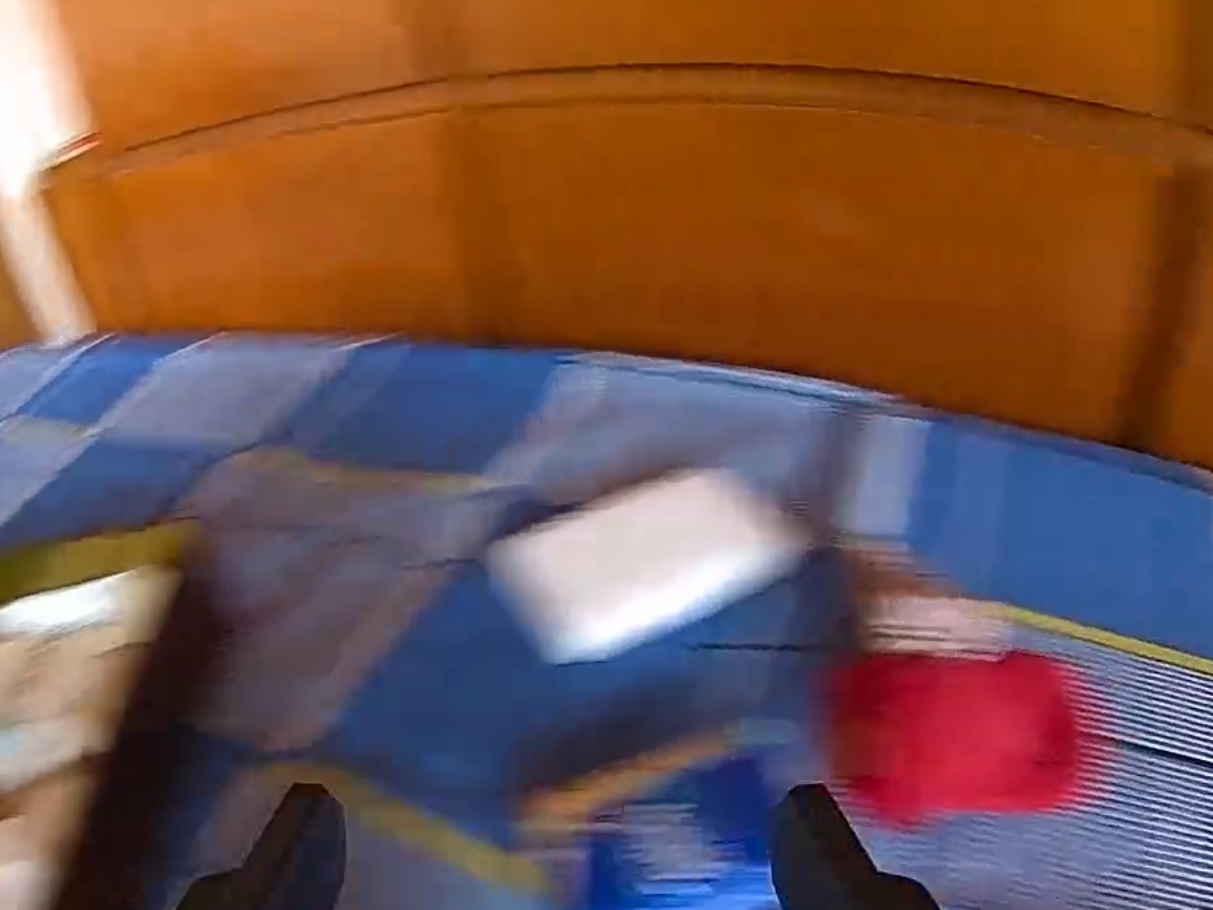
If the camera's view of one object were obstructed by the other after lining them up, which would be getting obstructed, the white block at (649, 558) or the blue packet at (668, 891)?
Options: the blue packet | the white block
the white block
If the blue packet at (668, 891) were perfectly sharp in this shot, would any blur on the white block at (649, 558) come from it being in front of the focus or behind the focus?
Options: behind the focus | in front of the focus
behind the focus
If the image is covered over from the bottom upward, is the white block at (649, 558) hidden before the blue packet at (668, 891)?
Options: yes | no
no
